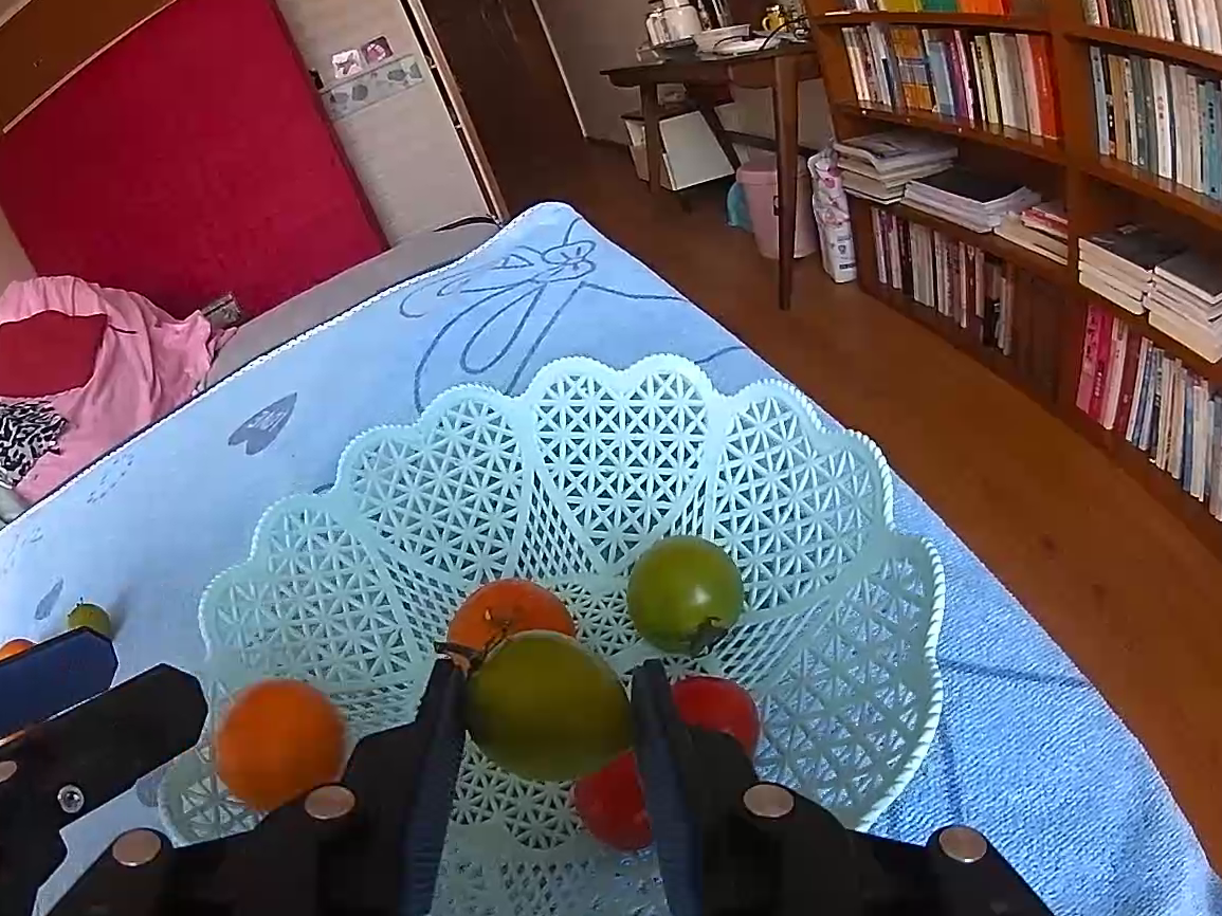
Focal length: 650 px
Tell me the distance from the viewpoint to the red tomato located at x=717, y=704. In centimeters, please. 15.6
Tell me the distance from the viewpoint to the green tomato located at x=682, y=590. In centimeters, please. 18.2
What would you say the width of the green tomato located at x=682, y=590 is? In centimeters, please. 3.5
